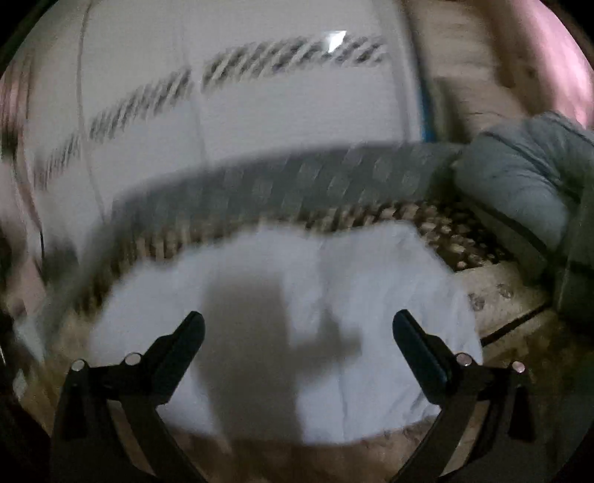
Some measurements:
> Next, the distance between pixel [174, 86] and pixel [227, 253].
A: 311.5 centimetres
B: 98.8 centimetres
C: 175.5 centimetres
B
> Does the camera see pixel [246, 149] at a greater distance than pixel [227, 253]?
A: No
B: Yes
B
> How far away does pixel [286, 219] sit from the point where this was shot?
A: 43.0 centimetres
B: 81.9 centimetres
B
